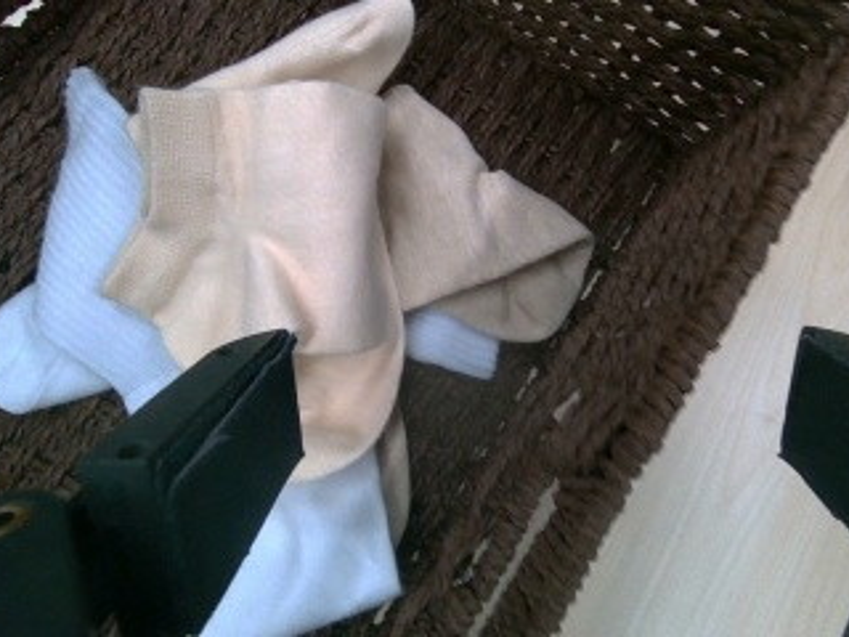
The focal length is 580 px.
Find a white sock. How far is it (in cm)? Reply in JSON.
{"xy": [449, 346], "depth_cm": 21.8}
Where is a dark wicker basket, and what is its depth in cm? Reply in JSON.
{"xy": [659, 107], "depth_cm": 22.9}
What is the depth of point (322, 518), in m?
0.195
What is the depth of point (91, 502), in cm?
5.9
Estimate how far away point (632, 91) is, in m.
0.231
